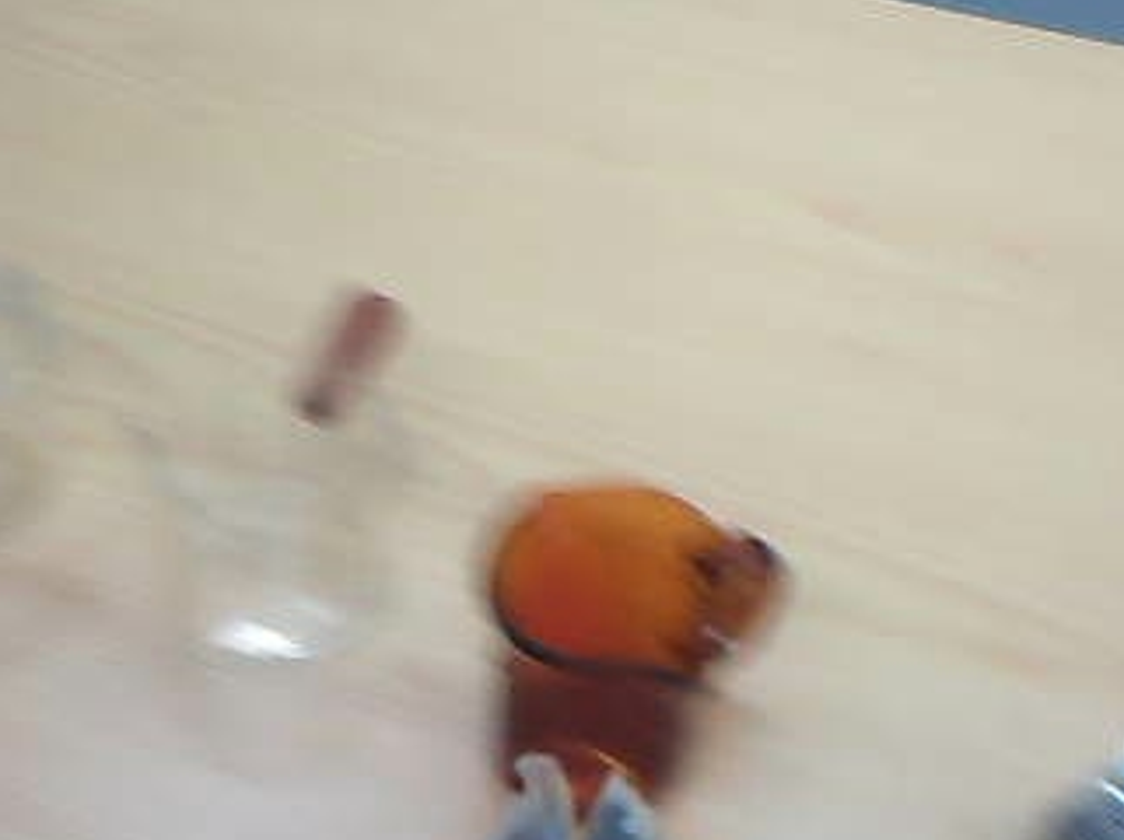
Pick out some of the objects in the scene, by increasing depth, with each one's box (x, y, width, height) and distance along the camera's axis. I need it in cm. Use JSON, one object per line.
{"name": "orange glass mug", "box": [490, 486, 294, 322], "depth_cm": 38.4}
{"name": "clear glass cup", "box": [123, 346, 283, 316], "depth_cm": 45.8}

